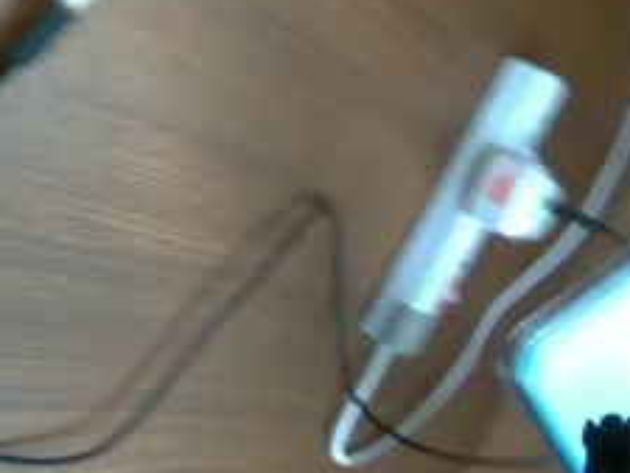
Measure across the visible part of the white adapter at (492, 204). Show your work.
Real span ~ 20.6 cm
Edge pixels: (411, 353), (562, 78)
Span in the image = sqrt((562 - 411)**2 + (353 - 78)**2) = 314 px
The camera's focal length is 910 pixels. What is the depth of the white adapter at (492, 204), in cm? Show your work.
Distance = focal length * real span / span in the image = 910 * 20.6 / 314 = 59.7 cm
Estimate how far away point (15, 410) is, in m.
0.376
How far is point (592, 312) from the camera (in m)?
0.164
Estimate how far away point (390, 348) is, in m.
0.615
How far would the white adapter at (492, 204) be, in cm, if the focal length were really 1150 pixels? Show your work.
Distance = focal length * real span / span in the image = 1150 * 20.6 / 314 = 75.4 cm
